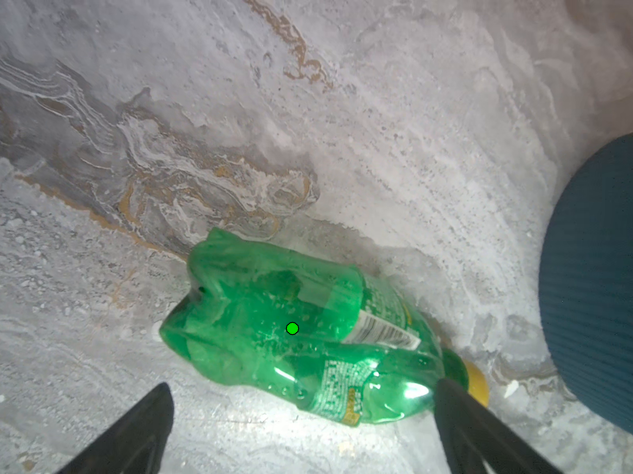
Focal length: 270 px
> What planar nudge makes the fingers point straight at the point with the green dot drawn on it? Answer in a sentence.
In the plane normal to the approach direction, the tool must move to align with the point with the green dot drawn on it by 0.003 m left and 0.017 m up.
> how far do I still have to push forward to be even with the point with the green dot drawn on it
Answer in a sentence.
The approach depth from the fingertips to the point with the green dot drawn on it is about 0.015 m.
